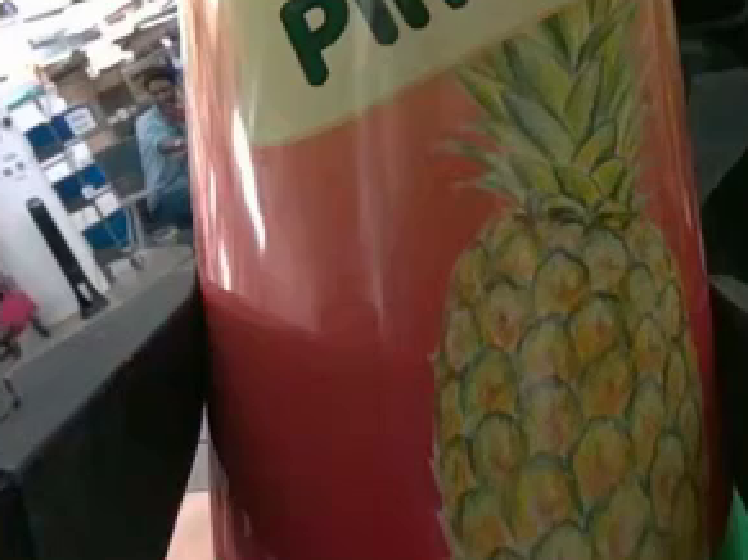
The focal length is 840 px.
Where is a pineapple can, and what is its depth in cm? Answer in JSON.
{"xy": [448, 183], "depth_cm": 8.1}
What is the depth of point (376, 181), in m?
0.082
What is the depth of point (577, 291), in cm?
8.1
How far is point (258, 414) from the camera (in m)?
0.087
